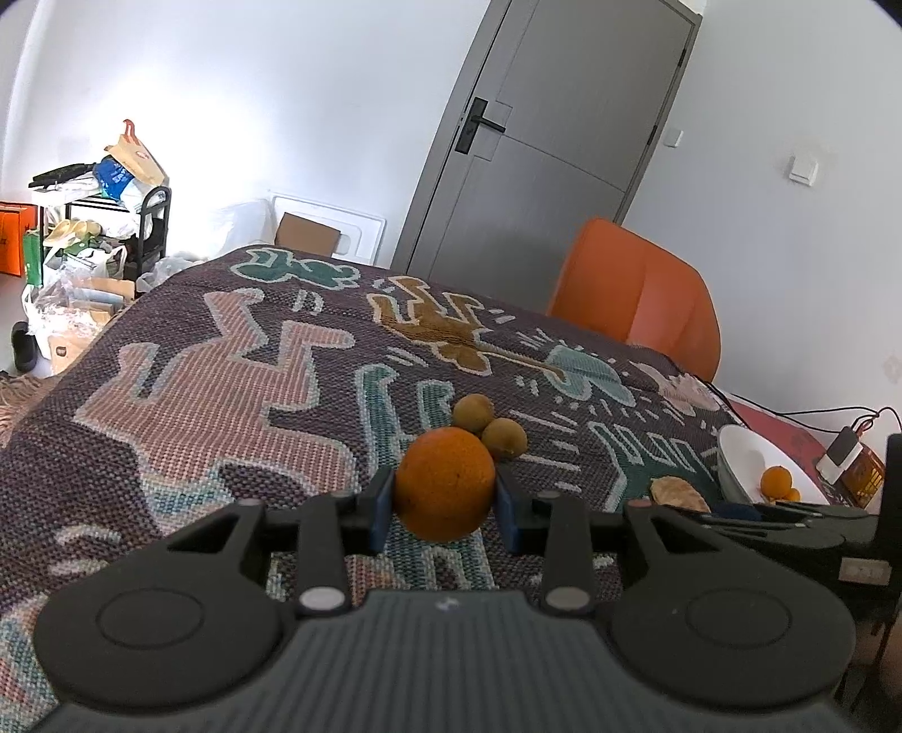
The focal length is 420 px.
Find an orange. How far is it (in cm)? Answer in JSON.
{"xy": [446, 472], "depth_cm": 12.4}
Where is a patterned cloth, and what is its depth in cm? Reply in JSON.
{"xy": [274, 375], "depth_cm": 25.1}
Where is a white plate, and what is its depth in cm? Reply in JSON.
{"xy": [747, 454], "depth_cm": 36.1}
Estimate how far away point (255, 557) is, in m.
0.076
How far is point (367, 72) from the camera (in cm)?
123.9
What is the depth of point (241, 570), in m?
0.066
